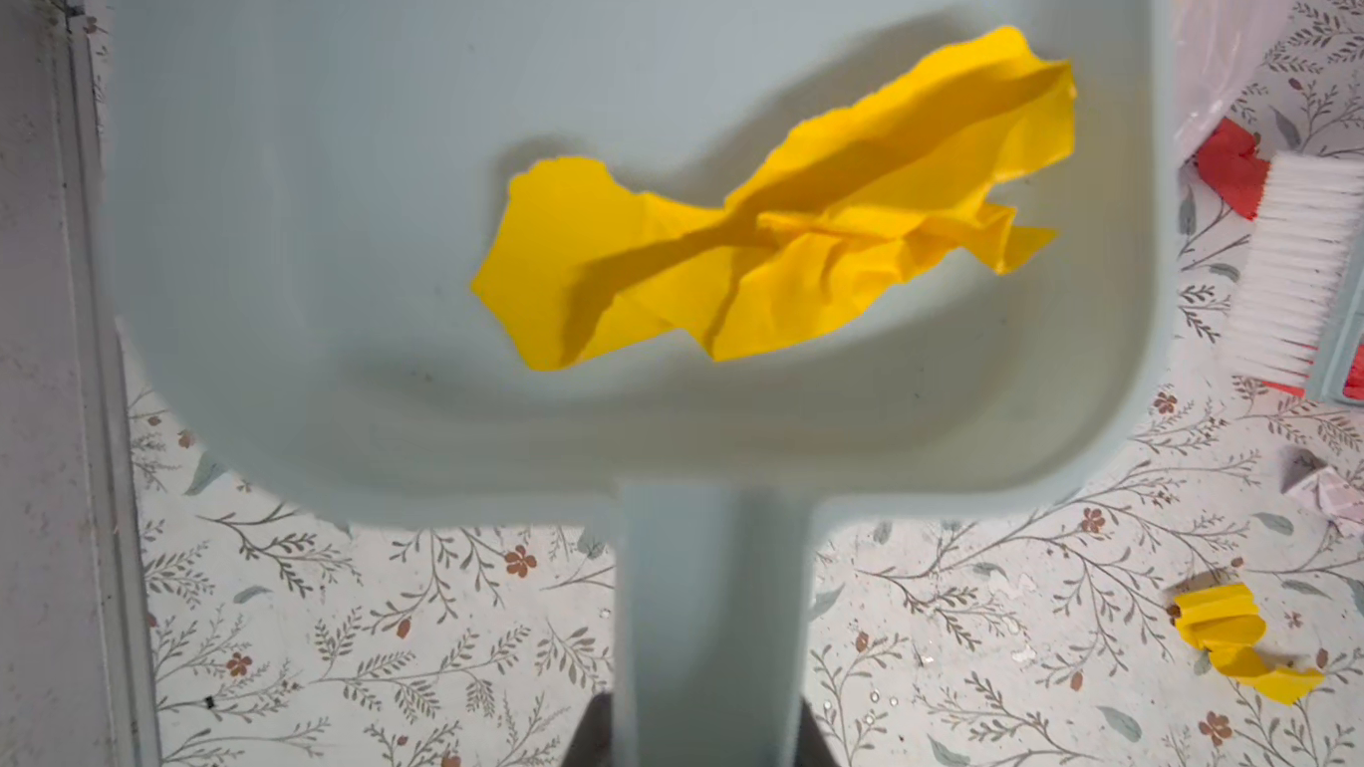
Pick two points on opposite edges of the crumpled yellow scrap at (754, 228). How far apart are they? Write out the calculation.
True size: about 9.0 cm
Endpoints: (486, 306), (1074, 136)
Apparent size = sqrt((1074 - 486)^2 + (306 - 136)^2) = 612 px
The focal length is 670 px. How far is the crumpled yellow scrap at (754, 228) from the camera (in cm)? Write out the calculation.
Distance from the camera = focal length * true size / apparent size = 670 * 9.0 / 612 = 9.9 cm
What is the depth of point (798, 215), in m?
0.100
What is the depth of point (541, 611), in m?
0.421
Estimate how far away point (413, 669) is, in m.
0.416
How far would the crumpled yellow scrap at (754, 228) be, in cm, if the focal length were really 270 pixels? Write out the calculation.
Distance from the camera = focal length * true size / apparent size = 270 * 9.0 / 612 = 4.0 cm
